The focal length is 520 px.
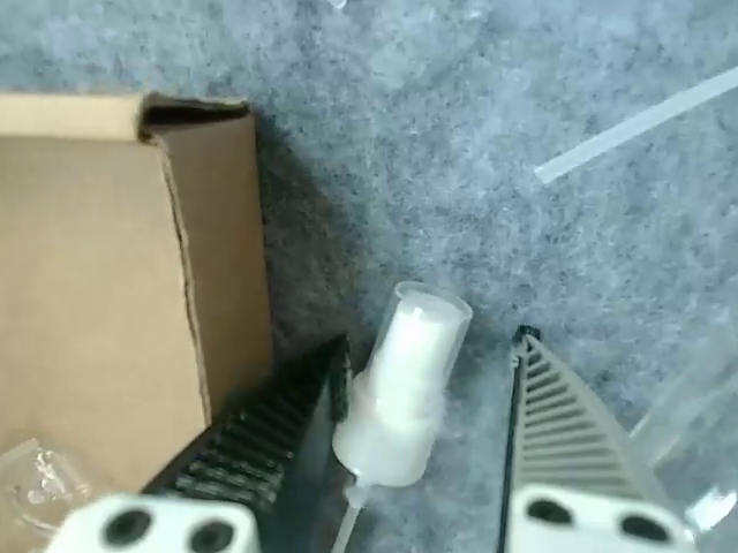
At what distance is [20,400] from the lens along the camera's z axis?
0.490 ft

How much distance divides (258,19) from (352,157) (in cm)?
3.2

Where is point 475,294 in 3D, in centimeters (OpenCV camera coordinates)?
(2.4, 0.4, 11.7)

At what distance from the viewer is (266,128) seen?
11.1 centimetres

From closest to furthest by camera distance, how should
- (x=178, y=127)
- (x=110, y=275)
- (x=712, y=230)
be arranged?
(x=178, y=127) < (x=712, y=230) < (x=110, y=275)

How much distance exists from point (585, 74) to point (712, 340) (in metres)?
0.06

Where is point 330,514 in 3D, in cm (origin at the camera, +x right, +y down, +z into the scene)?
(-1.1, 6.8, 14.9)

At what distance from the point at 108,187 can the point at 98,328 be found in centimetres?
3.9

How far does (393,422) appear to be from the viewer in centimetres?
11.4

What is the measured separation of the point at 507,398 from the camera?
4.94 inches

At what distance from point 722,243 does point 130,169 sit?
12.7 centimetres

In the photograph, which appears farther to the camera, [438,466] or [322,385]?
[438,466]

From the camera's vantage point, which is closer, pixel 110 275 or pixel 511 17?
pixel 511 17

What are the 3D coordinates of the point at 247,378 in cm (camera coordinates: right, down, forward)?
(-2.6, 2.2, 11.0)

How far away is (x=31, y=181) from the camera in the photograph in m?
0.12

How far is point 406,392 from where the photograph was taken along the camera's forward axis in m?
0.11

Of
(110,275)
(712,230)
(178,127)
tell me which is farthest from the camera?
(110,275)

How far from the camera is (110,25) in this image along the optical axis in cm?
10.8

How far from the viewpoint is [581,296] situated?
0.11 meters

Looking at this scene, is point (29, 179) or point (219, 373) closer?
point (219, 373)

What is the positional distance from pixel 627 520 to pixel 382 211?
7.1cm

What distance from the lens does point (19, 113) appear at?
7.5 centimetres
